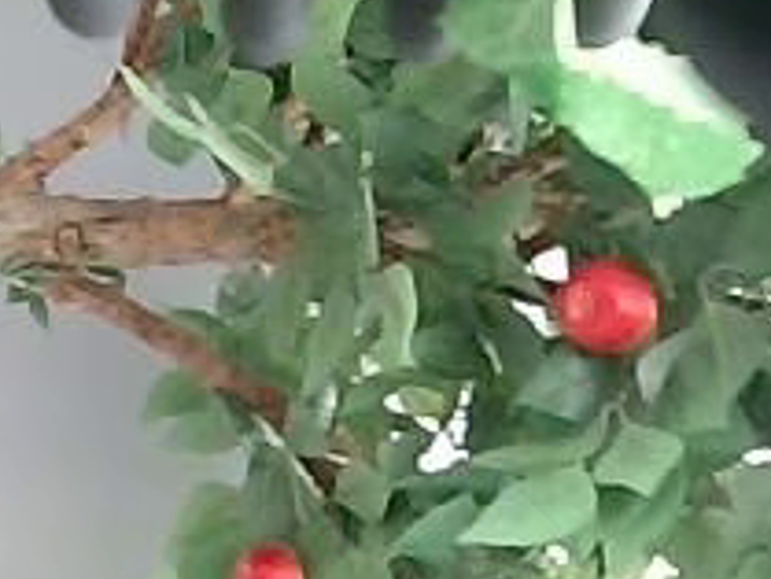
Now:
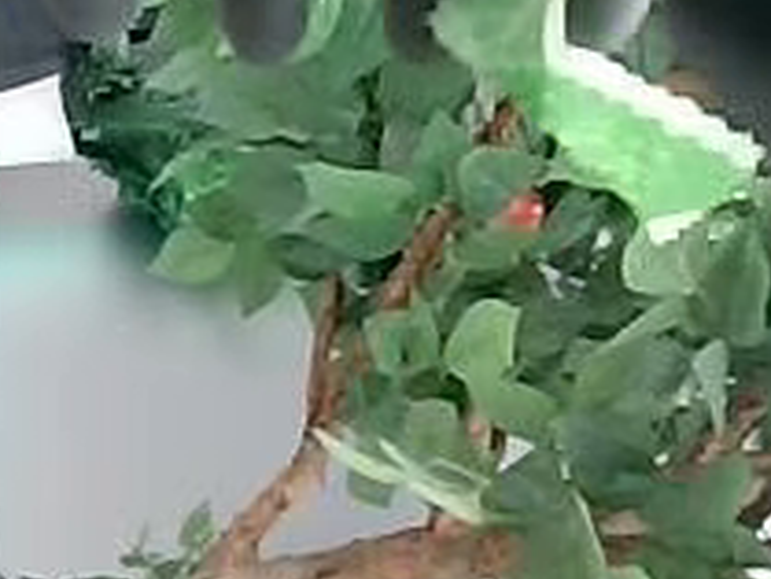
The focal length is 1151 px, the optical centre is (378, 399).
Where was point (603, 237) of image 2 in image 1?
out of view
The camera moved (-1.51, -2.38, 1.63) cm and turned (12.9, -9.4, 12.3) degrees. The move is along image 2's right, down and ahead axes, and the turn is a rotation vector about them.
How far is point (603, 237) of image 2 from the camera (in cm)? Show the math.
Match in image 1: out of view, so can't triangulate
Depth by eye: about 60.3 cm
